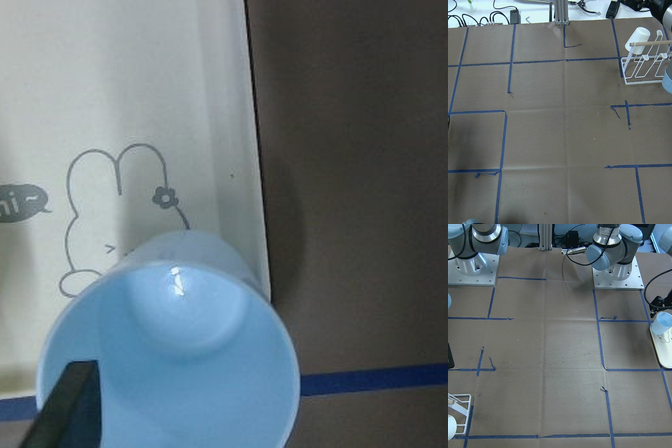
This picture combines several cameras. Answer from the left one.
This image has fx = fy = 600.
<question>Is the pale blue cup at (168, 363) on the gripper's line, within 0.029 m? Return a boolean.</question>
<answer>False</answer>
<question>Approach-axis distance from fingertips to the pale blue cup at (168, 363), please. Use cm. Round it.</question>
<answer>8</answer>
